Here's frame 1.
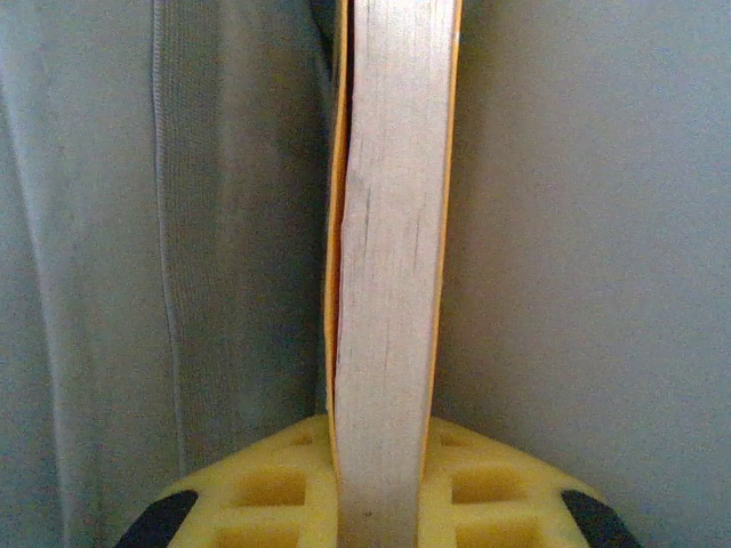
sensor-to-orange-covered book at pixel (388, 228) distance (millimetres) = 63
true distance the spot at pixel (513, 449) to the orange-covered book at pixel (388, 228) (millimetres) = 44
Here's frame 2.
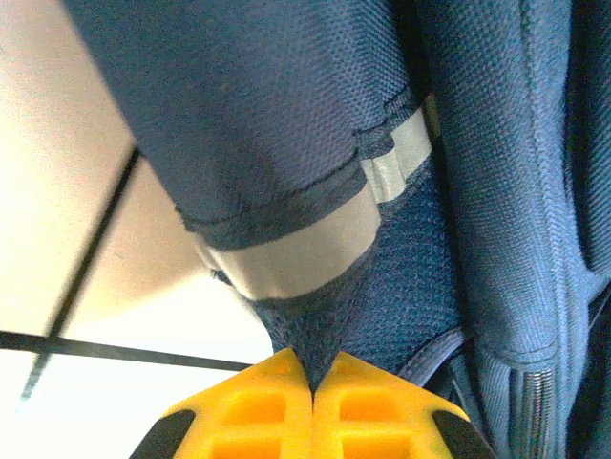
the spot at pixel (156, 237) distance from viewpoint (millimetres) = 103
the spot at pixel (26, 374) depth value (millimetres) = 86
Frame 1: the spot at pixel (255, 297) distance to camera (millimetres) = 112
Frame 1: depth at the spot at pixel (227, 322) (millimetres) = 107
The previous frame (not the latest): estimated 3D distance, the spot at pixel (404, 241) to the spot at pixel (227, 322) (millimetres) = 60
